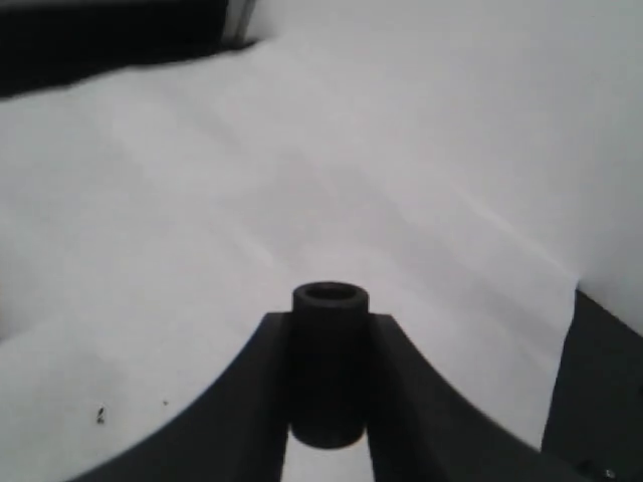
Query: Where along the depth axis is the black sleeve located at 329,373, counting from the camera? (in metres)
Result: That's 0.104 m.
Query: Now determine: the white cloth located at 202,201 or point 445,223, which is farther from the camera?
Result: Point 445,223 is further.
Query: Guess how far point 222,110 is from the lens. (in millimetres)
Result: The camera is 677 mm from point 222,110.
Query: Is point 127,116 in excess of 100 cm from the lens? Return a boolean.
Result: false
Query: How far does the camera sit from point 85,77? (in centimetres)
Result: 60.8 cm.
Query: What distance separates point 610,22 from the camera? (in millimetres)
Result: Roughly 529 mm from the viewpoint.
